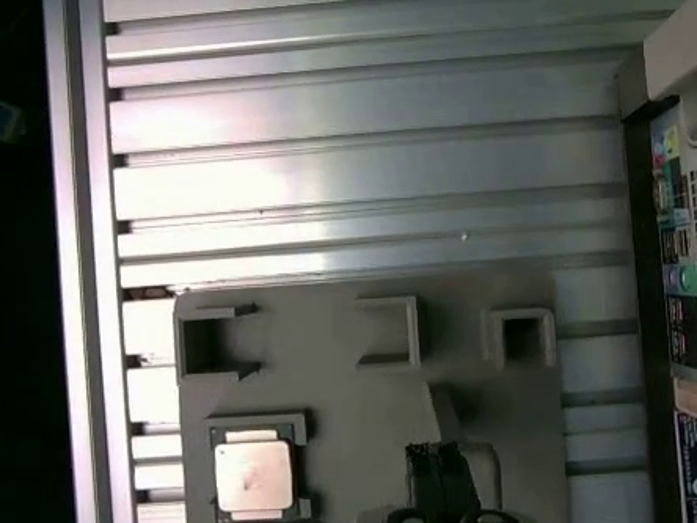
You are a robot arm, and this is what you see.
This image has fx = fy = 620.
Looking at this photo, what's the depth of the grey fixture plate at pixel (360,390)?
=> Depth: 355 mm.
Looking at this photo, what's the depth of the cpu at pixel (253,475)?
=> Depth: 346 mm.
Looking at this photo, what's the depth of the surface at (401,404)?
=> Depth: 352 mm.
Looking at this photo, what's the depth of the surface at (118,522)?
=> Depth: 376 mm.
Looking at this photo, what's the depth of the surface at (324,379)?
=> Depth: 357 mm.
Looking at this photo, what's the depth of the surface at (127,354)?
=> Depth: 377 mm.
